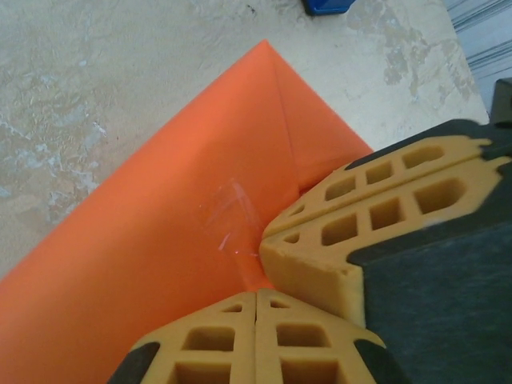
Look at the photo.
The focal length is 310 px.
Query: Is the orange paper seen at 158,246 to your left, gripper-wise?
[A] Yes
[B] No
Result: [A]
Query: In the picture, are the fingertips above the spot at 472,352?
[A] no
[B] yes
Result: [B]
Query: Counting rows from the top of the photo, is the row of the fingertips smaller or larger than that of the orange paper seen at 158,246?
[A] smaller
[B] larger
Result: [B]
